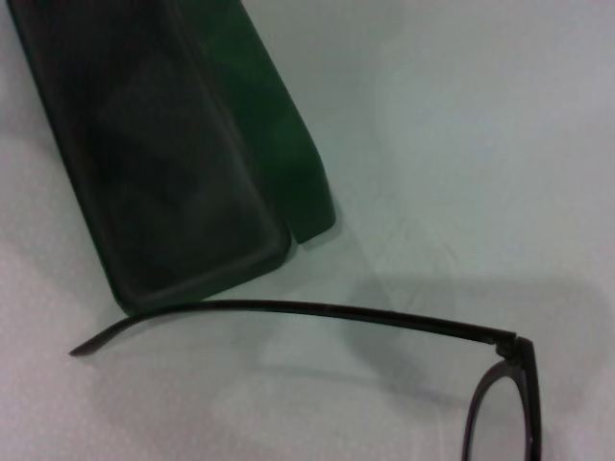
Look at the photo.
Operator: From the camera, how far is the case at (144,174)? It may not be in the frame, in which case answer "unknown".
Robot: 22.3 centimeters
